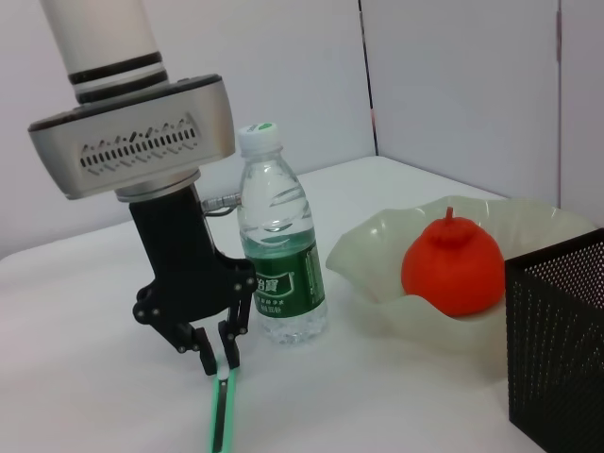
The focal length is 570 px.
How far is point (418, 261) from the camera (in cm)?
47.3
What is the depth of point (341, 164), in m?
0.960
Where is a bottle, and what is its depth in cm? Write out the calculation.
Pixel: (278, 256)
Opposite edges: (259, 124), (294, 342)
Span in pixels = sqrt((294 - 259)^2 + (342 - 124)^2) = 221 px
Real span: about 17.9 cm
Distance = focal length * real span / span in pixels = 570 * 17.9 / 221 = 46.2 cm
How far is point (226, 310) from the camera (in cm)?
54.1
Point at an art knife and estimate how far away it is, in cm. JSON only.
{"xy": [222, 419], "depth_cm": 39.9}
